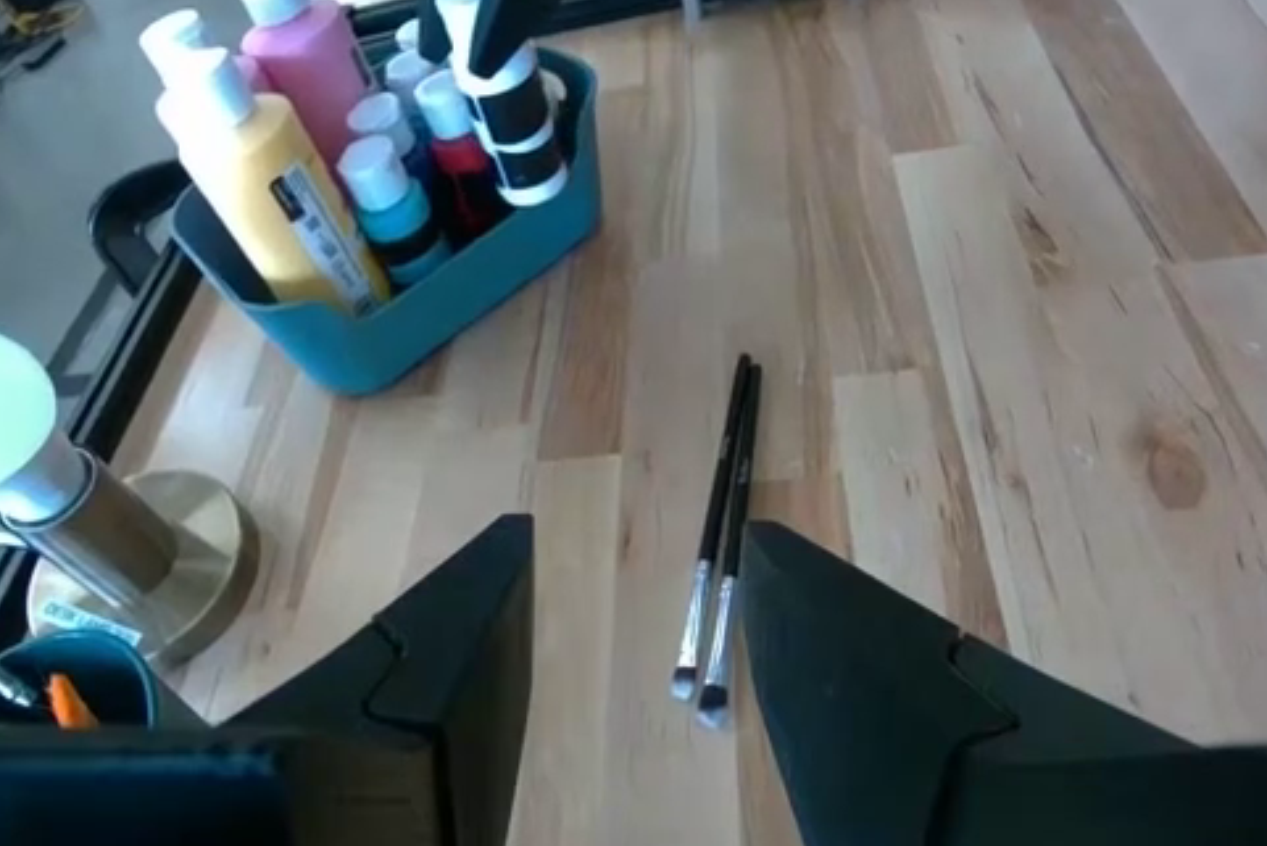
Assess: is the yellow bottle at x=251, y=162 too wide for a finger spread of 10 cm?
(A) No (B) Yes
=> A
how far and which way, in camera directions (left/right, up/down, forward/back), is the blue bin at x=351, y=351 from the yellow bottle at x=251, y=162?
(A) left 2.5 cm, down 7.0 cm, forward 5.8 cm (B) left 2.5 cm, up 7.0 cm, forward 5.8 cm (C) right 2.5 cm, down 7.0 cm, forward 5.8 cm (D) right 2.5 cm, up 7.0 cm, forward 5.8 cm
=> C
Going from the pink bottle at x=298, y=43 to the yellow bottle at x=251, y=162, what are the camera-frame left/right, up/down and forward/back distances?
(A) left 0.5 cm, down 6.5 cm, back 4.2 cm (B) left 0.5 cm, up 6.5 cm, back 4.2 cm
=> A
